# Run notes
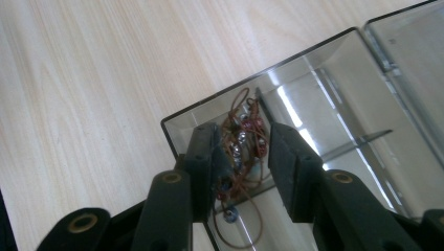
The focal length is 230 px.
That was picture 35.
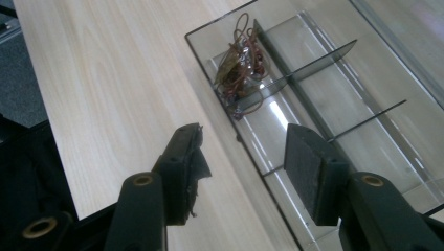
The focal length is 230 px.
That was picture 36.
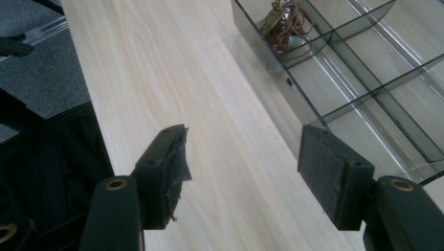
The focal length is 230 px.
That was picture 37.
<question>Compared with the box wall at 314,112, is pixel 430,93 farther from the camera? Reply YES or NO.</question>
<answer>YES.</answer>
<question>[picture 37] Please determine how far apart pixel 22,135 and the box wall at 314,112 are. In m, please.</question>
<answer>Approximately 0.507 metres.</answer>
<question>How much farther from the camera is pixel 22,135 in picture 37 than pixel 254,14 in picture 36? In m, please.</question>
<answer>0.192 metres.</answer>
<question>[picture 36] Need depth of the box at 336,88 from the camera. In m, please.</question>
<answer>Approximately 0.198 metres.</answer>
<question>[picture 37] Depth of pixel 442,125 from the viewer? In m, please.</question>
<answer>Approximately 0.175 metres.</answer>
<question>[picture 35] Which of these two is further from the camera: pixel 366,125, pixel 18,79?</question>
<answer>Pixel 18,79.</answer>
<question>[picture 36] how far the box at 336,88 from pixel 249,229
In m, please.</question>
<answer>Approximately 0.140 metres.</answer>
